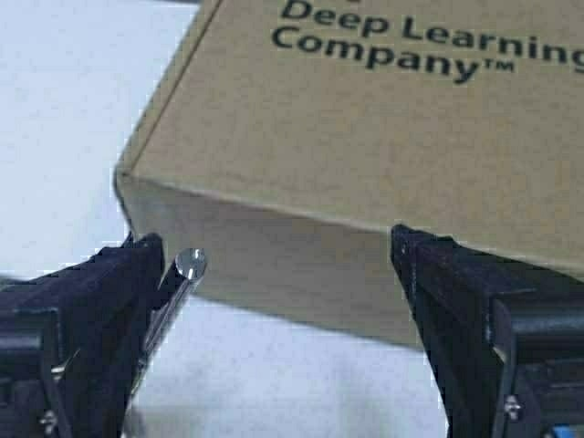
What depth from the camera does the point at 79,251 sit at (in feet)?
1.473

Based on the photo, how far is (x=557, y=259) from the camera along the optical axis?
0.293 m

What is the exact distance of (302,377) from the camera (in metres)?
0.402

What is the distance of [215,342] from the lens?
16.28 inches

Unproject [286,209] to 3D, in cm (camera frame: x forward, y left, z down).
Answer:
(31.3, 1.4, 0.1)

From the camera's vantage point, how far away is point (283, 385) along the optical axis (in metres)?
0.399

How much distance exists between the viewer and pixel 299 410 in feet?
1.281

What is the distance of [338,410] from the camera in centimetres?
39.1

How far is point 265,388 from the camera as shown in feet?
1.305

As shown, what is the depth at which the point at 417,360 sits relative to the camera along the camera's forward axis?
408 mm
